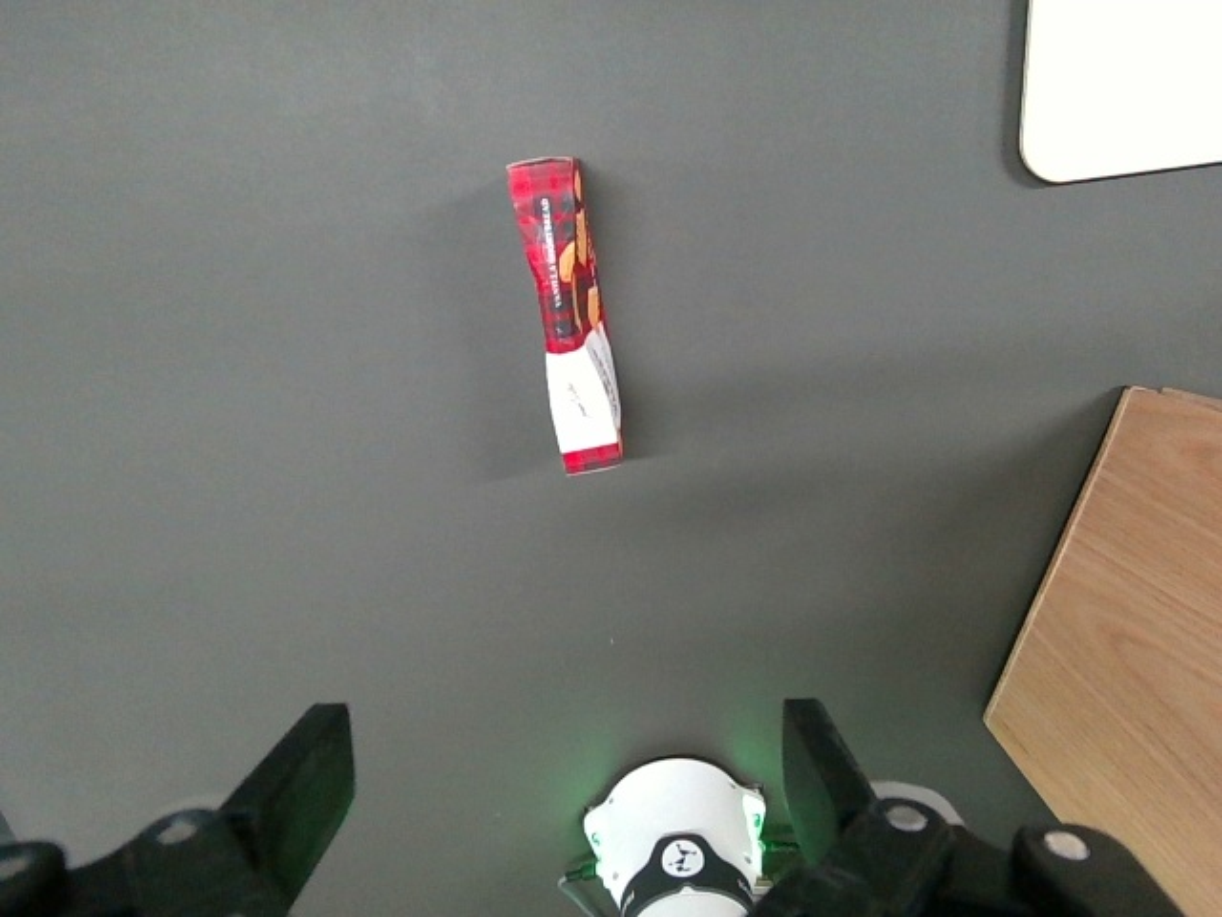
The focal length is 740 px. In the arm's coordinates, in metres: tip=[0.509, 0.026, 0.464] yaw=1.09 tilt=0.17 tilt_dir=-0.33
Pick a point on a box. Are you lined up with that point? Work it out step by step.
Box: pixel (571, 316)
Spot straight below the gripper: (581, 372)
Gap right in the picture ≈ -0.006 m
Gap up in the picture ≈ 0.037 m
Picture right, in the arm's axes = (cos(yaw), sin(yaw)) = (cos(1.09), sin(1.09)) = (0.462, 0.887)
Picture up, in the arm's axes = (-sin(yaw), cos(yaw)) = (-0.887, 0.462)
Move = gap right × picture right + gap up × picture up = -0.006 × (0.462, 0.887) + 0.037 × (-0.887, 0.462) = (-0.036, 0.012) m
New position = tip + move = (0.509, 0.026) + (-0.036, 0.012) = (0.473, 0.038) m
Distance to move = √((-0.036)² + 0.012²) = 0.038 m
Lined up (within 0.02 m)? 0.038 ≥ 0.02, so no
